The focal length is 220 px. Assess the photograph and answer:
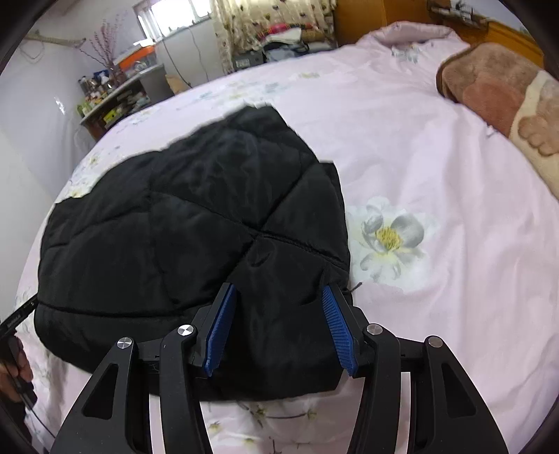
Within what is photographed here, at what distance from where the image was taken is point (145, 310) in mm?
118

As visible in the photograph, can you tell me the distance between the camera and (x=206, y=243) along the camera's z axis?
0.12 metres

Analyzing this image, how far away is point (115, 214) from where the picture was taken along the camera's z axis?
5.60 inches

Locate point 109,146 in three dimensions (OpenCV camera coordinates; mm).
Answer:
(-663, -349, 603)

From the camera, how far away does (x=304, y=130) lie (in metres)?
0.32

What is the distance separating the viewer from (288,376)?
0.10 meters

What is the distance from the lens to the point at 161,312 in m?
0.12

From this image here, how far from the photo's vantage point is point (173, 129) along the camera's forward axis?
1.590 feet

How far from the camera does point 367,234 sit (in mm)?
196

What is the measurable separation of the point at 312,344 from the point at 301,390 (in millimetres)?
34

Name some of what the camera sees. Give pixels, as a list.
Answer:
- brown blanket (489, 95)

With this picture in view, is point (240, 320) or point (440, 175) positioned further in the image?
point (440, 175)

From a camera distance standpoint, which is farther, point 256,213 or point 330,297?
point 256,213

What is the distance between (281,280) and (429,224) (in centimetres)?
17.0

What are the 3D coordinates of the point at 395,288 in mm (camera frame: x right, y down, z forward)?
(101, 47, 161)

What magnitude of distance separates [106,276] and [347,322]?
164mm

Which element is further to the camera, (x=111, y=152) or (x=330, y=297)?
(x=111, y=152)

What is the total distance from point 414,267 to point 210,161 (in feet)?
0.64
